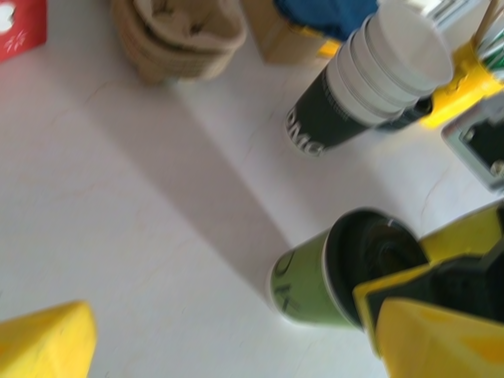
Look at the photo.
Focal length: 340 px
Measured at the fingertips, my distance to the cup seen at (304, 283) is 17 centimetres.
